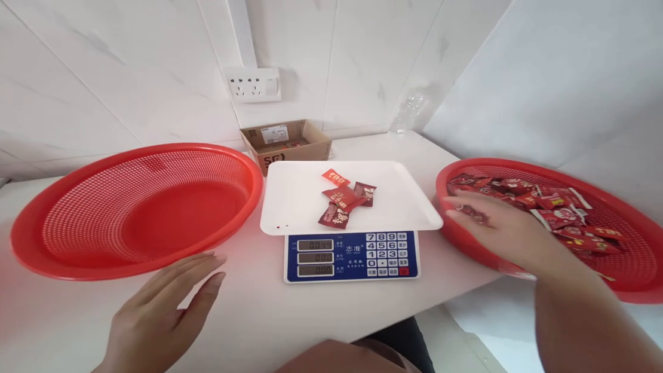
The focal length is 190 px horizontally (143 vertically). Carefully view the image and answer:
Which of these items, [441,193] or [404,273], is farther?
[441,193]

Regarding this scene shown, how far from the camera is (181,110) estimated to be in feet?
1.360

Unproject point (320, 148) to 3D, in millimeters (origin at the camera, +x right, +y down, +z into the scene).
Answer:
(-32, -133, 495)

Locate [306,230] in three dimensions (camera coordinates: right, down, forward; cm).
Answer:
(-4.1, 9.5, 30.4)

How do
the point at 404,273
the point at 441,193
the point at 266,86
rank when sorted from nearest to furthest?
the point at 404,273 < the point at 441,193 < the point at 266,86

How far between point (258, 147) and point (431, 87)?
1.877 ft

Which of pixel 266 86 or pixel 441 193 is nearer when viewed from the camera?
pixel 441 193

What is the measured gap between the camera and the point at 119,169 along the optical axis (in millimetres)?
346

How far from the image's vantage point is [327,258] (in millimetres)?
314

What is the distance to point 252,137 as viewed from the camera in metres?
0.517

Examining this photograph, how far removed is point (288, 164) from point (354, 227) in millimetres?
209

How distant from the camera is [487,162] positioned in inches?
17.26

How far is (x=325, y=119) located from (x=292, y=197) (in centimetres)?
40.1

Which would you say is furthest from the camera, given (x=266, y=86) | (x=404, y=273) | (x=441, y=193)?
(x=266, y=86)

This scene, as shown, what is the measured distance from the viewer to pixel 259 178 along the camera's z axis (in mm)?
343

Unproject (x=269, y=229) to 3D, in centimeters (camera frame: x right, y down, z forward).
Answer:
(-9.7, 9.0, 28.6)

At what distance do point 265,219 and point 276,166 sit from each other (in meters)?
0.150

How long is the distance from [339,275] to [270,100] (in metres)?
0.526

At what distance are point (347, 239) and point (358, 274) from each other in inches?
3.04

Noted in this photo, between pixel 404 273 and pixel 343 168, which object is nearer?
pixel 404 273

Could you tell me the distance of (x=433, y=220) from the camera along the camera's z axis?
0.339 metres

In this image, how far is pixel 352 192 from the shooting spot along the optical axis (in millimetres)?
331

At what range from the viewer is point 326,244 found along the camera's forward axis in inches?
12.42
